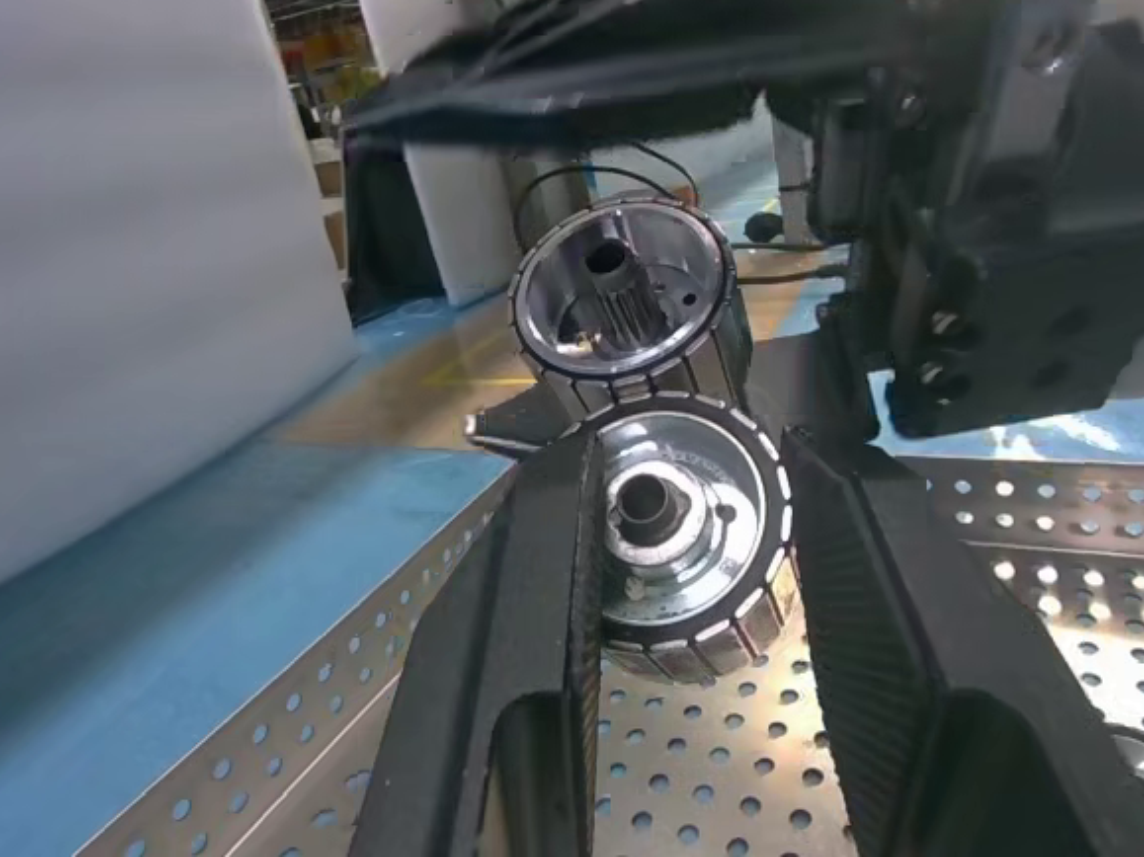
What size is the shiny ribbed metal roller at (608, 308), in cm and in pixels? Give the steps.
Actual size: about 3.3 cm
Edges: (510, 318), (740, 295)
Size in pixels = sqrt((740 - 510)^2 + (318 - 295)^2) = 231 px
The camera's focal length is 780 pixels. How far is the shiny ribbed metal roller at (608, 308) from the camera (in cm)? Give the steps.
Depth = focal length * actual size / size in pixels = 780 * 3.3 / 231 = 11.1 cm
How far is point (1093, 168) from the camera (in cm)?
9.7
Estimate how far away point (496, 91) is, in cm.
9.4
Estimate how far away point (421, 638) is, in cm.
6.5
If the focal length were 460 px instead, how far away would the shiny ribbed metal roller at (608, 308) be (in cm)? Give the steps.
Depth = focal length * actual size / size in pixels = 460 * 3.3 / 231 = 6.6 cm
